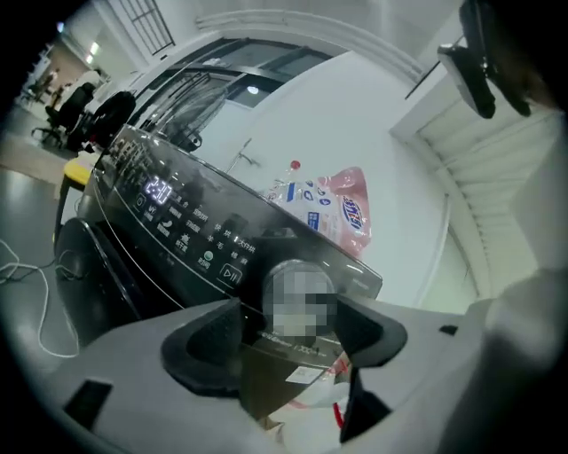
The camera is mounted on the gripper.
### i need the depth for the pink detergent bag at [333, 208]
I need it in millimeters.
About 231 mm.

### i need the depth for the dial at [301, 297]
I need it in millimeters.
About 85 mm.

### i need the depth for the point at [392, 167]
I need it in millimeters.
About 960 mm.

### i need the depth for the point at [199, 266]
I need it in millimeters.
About 105 mm.

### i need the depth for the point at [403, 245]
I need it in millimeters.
About 932 mm.

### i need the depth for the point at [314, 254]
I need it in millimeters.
About 122 mm.

